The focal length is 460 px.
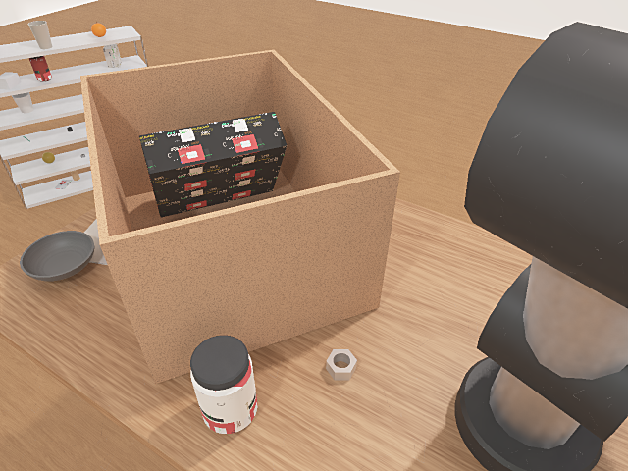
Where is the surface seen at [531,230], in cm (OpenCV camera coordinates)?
(9.9, -0.2, 20.8)

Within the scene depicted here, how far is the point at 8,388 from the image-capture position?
1.509 meters

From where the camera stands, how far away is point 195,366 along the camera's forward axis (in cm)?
44.3

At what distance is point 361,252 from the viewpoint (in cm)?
54.2

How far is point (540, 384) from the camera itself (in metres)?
0.386

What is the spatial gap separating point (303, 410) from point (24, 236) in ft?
6.694

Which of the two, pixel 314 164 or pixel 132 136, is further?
pixel 132 136

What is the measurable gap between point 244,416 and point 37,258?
1.381 feet

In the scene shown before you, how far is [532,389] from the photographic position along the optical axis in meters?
0.401

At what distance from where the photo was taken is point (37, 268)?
0.670 m

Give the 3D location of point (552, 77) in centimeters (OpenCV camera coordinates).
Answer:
(9.9, -6.6, 19.0)

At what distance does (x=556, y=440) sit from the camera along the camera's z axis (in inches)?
17.35

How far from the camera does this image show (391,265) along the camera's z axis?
2.282ft

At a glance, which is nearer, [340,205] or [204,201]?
[340,205]

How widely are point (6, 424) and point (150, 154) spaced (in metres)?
1.277

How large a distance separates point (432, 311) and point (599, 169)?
1.554 ft

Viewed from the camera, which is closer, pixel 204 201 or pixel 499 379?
pixel 499 379
